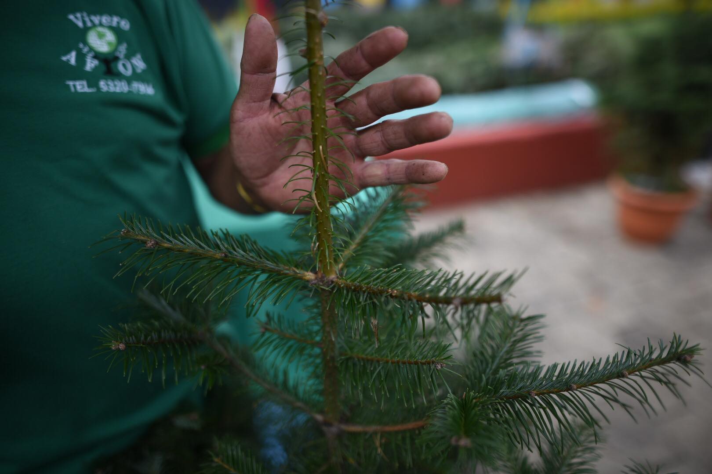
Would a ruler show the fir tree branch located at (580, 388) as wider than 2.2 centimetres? yes
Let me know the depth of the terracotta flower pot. Roughly 165.1 centimetres from the viewpoint.
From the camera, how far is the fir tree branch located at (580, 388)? The camera is 39.0 centimetres from the fir tree branch located at (580, 388).
